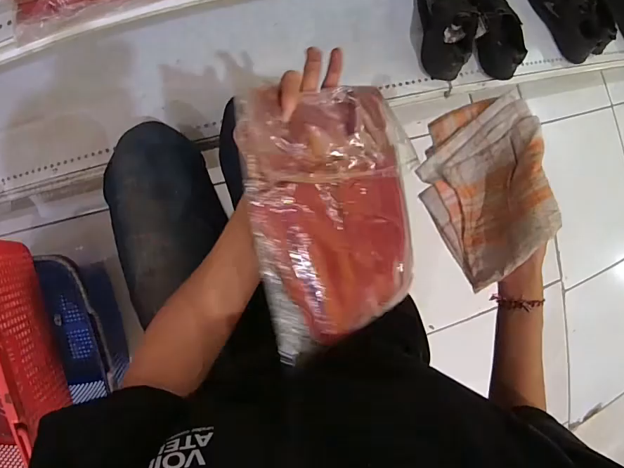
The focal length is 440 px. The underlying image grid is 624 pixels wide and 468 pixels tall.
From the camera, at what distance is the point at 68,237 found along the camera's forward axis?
0.777 metres

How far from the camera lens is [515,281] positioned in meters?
0.427

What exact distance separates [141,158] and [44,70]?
0.995 feet

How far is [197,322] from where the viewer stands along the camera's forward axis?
373mm

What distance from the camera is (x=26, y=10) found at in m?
0.314

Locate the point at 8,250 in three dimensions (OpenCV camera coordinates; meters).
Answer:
(-0.387, 0.031, 0.461)

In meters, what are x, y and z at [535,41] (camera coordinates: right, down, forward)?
(0.462, -0.367, 0.726)

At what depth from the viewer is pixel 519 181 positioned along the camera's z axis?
419 millimetres

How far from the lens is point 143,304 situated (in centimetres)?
50.3

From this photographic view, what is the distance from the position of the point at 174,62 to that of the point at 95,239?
39.2cm

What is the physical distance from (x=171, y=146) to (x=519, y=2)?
2.394ft

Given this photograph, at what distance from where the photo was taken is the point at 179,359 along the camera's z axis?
1.187 feet

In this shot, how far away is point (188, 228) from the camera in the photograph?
1.645ft

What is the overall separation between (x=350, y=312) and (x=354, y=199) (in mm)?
101

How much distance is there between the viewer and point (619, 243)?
3.210 feet

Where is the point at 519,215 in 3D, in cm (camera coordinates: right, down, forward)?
(21.6, -1.4, 41.4)
